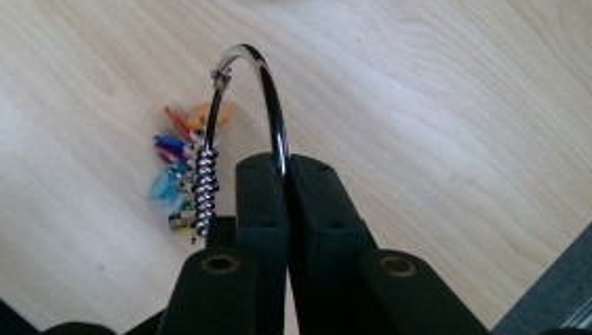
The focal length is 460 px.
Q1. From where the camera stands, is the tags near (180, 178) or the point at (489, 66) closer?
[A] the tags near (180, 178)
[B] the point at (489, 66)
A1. [A]

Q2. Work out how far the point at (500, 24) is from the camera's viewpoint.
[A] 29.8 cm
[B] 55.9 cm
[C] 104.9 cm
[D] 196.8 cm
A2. [A]

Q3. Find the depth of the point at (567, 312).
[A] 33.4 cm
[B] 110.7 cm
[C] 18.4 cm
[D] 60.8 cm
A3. [B]

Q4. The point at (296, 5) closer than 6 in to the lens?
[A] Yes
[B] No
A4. [B]

